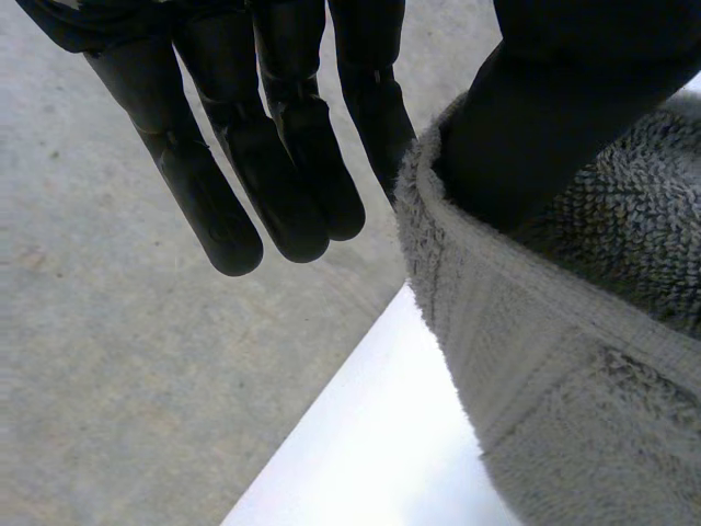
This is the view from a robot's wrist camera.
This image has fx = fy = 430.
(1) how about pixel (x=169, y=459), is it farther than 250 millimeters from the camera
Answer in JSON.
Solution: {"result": true}
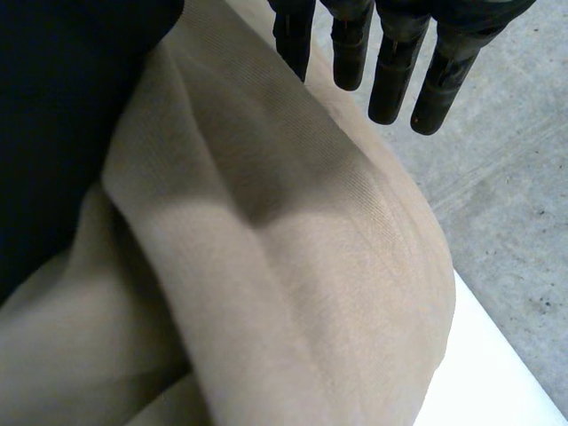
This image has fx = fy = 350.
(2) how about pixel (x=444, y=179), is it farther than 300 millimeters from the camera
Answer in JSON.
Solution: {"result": true}
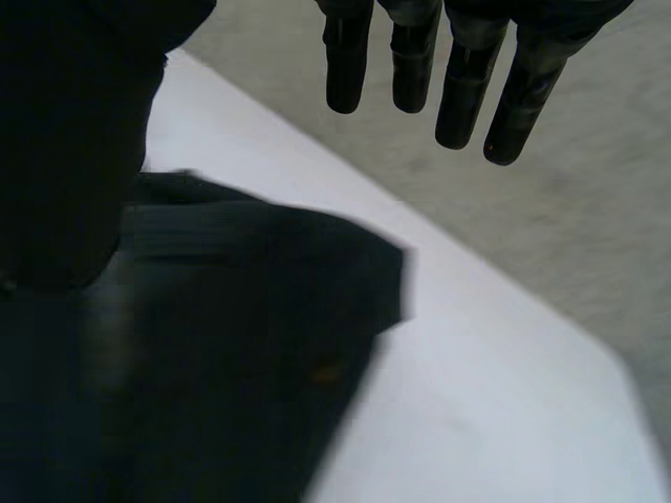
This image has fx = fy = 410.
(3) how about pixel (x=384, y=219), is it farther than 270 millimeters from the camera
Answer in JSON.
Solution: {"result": true}
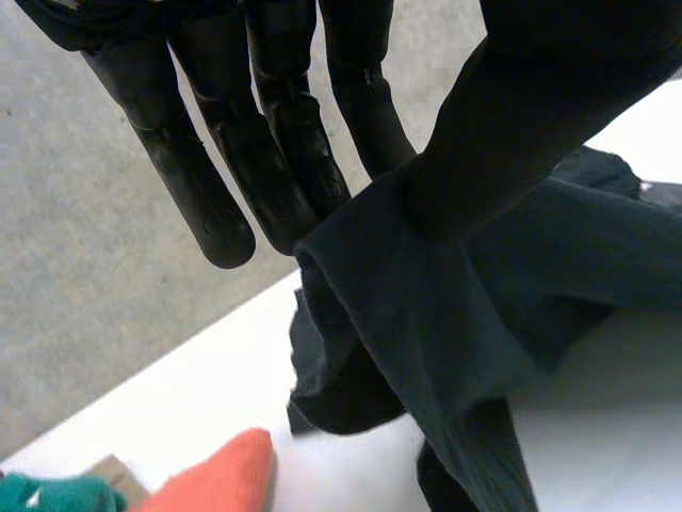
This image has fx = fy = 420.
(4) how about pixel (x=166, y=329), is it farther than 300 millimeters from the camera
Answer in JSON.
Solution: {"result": true}
